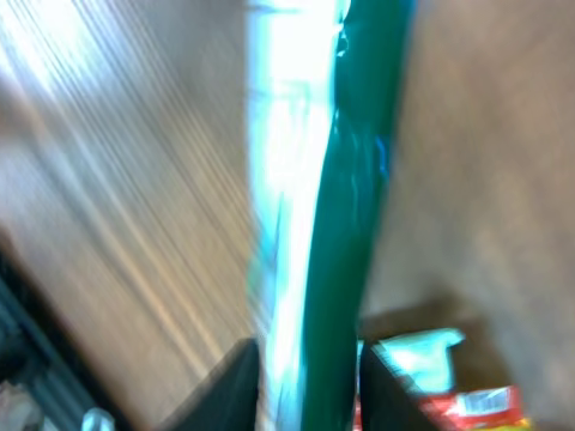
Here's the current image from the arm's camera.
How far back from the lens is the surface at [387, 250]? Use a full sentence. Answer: The z-distance from the camera to the surface at [387, 250] is 0.290m.
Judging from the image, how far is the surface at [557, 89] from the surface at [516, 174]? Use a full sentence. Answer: Measured point to point, the surface at [557, 89] and the surface at [516, 174] are 0.060m apart.
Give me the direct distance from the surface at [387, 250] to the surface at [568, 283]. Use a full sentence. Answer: The real-world distance between the surface at [387, 250] and the surface at [568, 283] is approximately 0.132m.
